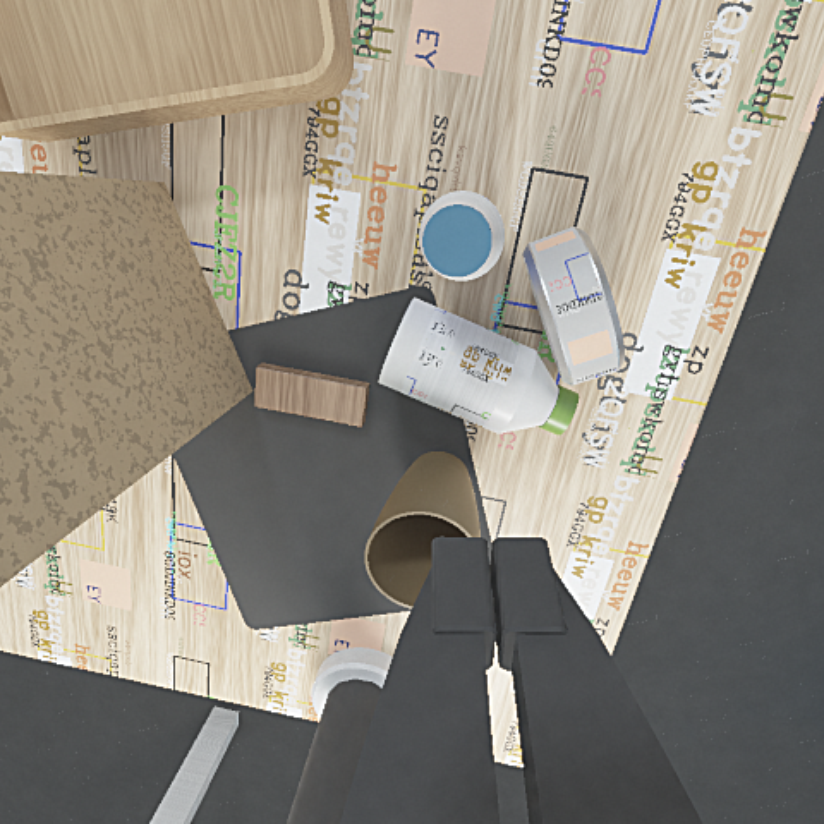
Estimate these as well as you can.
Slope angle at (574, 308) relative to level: 12 deg
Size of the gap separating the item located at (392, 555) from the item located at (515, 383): 0.04 meters
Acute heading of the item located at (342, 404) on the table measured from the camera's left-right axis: 9 deg
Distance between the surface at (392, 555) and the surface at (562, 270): 0.20 meters
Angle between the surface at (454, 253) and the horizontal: 0 deg
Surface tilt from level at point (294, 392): 0 deg
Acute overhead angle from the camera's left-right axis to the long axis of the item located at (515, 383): 22 deg
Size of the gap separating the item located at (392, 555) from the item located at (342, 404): 0.04 meters
